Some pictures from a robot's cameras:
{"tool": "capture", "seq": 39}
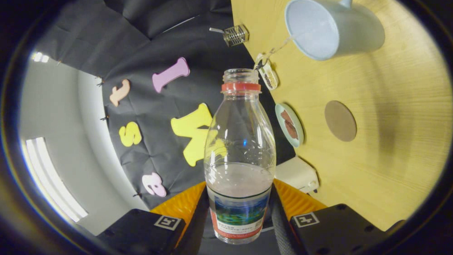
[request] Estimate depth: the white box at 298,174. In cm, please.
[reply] 47.6
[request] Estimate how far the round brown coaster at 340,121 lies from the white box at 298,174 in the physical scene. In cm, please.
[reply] 32.9
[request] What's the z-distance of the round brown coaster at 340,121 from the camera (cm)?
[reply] 22.8
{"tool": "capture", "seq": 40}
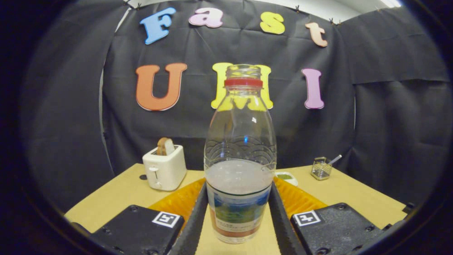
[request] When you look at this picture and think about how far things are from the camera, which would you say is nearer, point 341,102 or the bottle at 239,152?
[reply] bottle at 239,152
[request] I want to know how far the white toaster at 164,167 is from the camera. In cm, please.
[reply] 48.3
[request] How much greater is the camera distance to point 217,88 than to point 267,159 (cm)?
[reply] 65.8
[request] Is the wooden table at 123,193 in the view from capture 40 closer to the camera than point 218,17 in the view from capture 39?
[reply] yep
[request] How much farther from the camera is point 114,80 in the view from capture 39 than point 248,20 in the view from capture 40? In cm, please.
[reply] 27.1
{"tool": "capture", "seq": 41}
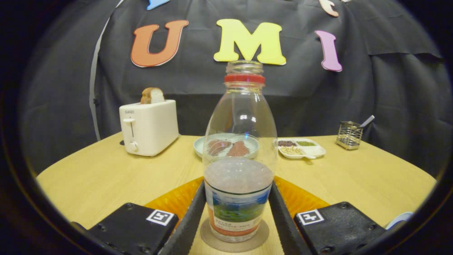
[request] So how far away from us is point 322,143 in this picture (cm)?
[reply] 49.0
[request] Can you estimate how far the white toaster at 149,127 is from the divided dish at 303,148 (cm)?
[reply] 46.7
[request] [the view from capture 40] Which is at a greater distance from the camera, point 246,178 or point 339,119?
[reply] point 339,119
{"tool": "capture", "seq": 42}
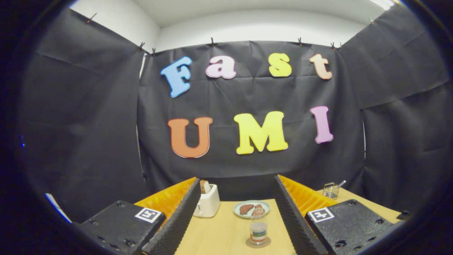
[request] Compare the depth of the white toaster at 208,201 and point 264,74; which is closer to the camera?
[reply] white toaster at 208,201
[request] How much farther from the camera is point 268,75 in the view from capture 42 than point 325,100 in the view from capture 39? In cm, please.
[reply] 77.6
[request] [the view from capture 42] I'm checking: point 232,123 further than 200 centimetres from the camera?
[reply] nope
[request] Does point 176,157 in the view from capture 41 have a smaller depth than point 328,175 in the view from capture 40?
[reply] yep
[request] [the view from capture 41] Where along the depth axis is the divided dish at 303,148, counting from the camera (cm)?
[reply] 43.5
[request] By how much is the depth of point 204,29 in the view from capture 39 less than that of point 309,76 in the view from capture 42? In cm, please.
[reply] 19.9
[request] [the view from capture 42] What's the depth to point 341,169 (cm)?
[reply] 85.3
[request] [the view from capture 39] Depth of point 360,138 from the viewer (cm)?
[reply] 18.2
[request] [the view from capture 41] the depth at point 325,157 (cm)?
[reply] 37.7
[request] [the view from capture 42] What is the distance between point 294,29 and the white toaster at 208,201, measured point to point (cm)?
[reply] 211.1
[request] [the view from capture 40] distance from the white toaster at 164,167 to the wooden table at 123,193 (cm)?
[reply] 24.7
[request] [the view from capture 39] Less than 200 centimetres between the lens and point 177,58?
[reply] yep
